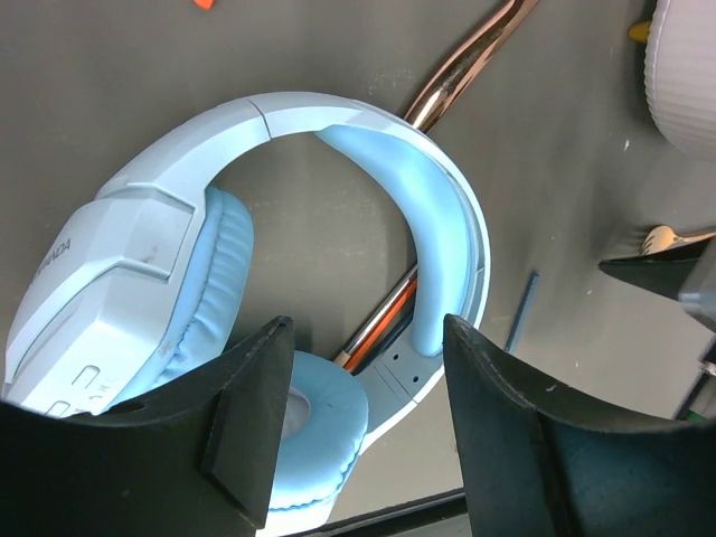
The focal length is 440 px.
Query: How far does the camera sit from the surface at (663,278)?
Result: 25.4 centimeters
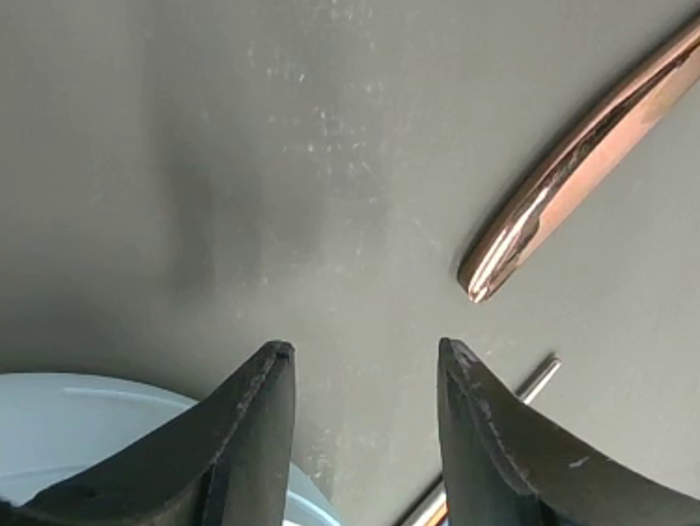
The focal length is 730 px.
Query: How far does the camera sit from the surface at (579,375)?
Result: 23.6 centimeters
